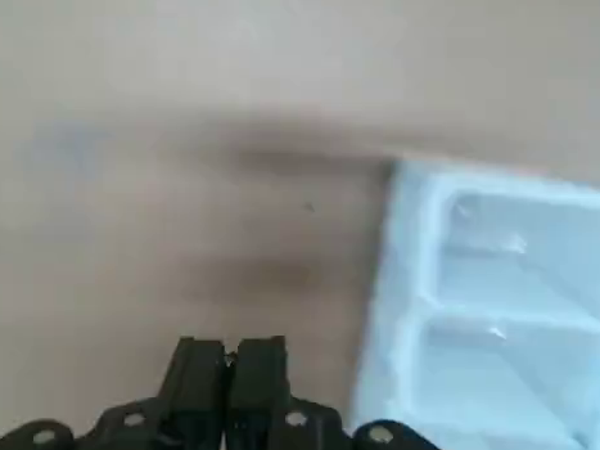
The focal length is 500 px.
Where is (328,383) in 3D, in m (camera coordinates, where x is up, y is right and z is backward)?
(-0.107, 0.018, -0.342)

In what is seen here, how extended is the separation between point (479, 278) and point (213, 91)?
18.5 centimetres

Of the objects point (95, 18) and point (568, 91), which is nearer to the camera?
point (95, 18)

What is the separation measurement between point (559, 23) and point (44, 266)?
13.63 inches

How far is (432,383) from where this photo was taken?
0.917 ft

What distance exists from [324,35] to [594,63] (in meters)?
0.157

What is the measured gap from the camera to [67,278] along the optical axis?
0.316 meters

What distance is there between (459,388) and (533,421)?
0.037m

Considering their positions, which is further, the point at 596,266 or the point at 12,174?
the point at 12,174

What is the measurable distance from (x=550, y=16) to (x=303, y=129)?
0.504 ft

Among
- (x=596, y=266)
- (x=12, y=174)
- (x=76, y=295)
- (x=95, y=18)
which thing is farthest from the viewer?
(x=76, y=295)

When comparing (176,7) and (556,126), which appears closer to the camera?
(176,7)

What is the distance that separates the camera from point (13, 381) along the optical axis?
333 millimetres

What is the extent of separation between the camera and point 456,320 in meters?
0.333

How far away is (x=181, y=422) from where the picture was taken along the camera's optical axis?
10.8cm

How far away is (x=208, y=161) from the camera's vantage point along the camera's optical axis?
0.301 meters

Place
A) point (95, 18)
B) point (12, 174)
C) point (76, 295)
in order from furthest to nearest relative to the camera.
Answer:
point (76, 295) > point (12, 174) > point (95, 18)

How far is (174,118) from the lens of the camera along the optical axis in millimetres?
293

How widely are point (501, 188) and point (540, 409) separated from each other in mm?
131

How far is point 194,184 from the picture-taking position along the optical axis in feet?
0.996

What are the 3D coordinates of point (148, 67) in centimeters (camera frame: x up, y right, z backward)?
(9.3, -9.0, -28.4)

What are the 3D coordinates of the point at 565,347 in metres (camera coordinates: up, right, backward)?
(-0.063, 0.137, -0.268)

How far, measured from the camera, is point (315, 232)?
315 millimetres
